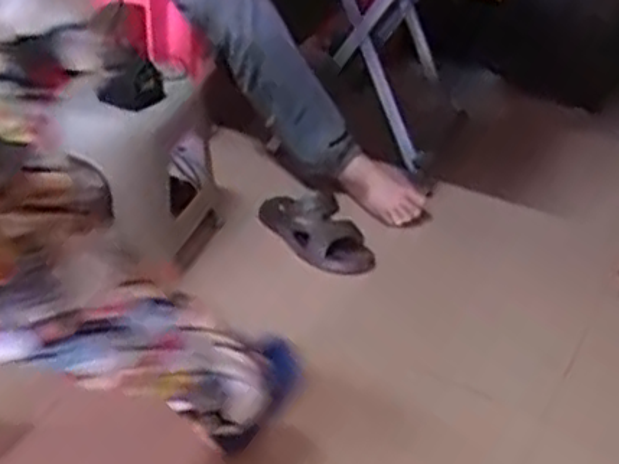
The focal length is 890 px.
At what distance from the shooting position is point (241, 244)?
1790mm

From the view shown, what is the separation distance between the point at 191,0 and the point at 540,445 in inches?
39.77

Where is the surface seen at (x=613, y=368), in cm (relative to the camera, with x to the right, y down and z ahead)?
(52.4, 23.5, 151.9)

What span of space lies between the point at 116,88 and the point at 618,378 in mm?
963

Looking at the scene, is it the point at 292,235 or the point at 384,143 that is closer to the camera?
the point at 292,235

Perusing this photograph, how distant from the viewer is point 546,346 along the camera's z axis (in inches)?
61.09

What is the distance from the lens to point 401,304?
5.371 ft

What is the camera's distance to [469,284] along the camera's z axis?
1.617 meters

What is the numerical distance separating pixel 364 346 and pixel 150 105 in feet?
2.016

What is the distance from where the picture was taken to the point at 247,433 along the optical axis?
1.005 m

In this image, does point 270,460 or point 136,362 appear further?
point 270,460

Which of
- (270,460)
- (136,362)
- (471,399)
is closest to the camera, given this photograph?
(136,362)

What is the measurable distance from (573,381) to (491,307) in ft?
0.626

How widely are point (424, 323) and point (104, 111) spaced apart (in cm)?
69.7

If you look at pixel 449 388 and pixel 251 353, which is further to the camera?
pixel 449 388

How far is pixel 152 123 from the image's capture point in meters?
1.311

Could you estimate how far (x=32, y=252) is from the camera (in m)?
0.788

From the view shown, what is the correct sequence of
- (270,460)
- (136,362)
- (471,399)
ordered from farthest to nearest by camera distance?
1. (471,399)
2. (270,460)
3. (136,362)

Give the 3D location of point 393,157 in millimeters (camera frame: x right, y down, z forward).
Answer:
(161, -143, 1708)

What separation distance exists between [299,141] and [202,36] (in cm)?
26.4

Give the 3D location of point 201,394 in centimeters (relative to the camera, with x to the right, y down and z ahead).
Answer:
(-12.5, 18.7, 102.3)

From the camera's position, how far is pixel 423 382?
1603 mm

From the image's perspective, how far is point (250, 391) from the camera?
995 mm
